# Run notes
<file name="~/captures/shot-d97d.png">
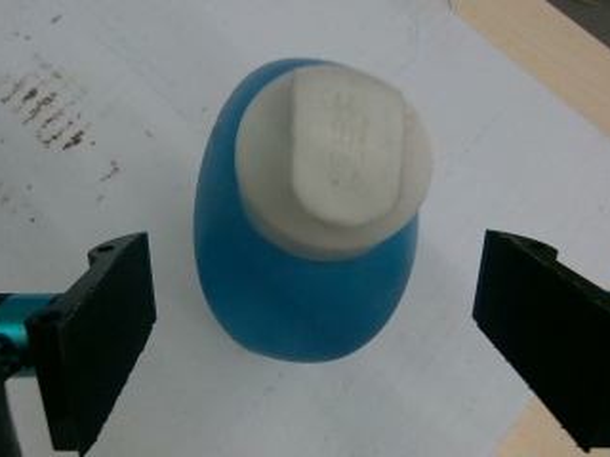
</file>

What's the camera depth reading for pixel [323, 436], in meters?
0.235 m
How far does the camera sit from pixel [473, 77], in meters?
0.310 m
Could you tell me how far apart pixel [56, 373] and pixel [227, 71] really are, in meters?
0.255 m
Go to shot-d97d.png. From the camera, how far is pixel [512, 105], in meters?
0.309 m
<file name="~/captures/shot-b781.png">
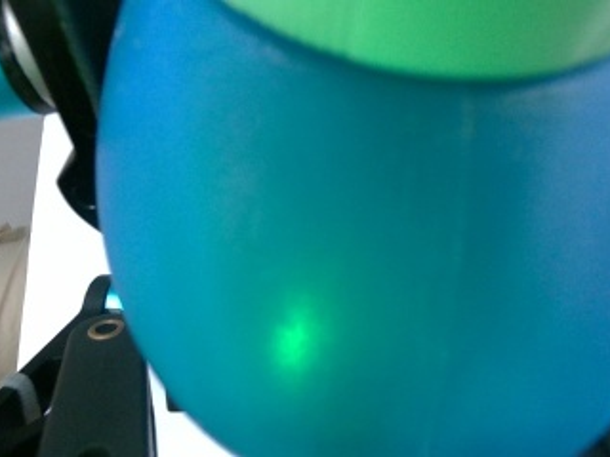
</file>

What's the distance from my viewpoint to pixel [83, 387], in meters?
0.061 m
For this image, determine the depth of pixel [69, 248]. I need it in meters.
0.229 m
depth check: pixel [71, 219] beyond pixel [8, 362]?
no
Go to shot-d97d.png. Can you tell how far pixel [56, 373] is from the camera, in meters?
0.062 m
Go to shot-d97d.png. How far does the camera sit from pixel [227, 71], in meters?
0.281 m
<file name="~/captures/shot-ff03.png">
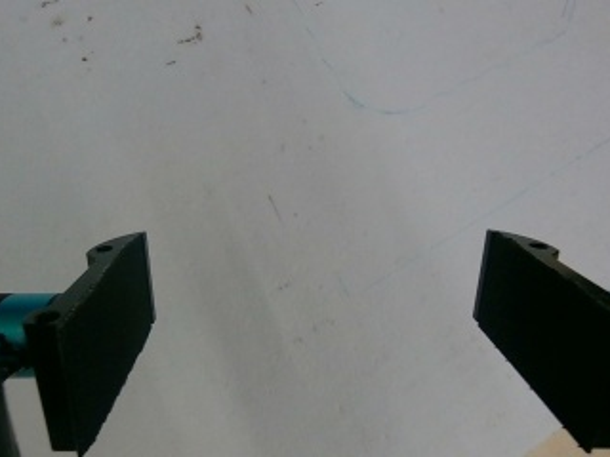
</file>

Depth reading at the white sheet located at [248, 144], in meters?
0.210 m
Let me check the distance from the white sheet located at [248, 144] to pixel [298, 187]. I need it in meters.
0.034 m
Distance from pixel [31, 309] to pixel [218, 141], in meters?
0.149 m
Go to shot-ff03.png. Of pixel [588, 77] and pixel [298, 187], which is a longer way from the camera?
pixel [588, 77]
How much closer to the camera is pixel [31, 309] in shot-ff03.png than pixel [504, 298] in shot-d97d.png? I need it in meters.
0.029 m
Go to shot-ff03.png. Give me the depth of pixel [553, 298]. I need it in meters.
0.082 m
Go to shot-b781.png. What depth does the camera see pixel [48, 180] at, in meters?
0.247 m
